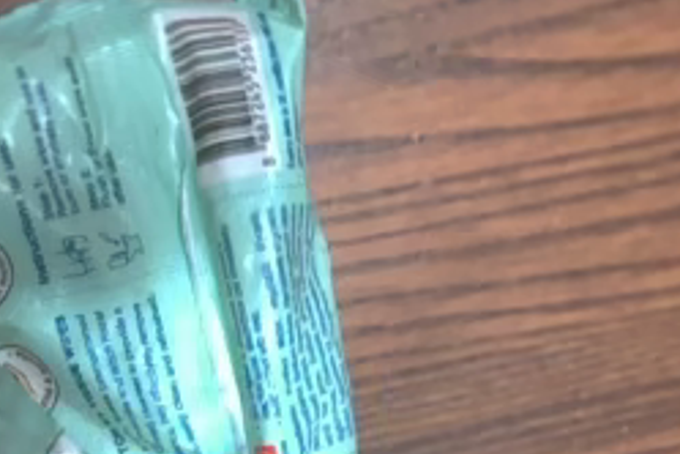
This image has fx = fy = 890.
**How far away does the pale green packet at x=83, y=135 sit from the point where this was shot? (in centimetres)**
13.9cm

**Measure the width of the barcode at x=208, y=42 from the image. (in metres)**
0.013m

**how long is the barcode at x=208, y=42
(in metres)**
0.023m

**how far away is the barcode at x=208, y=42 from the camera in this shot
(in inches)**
5.6in

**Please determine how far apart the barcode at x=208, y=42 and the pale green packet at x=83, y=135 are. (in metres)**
0.025m

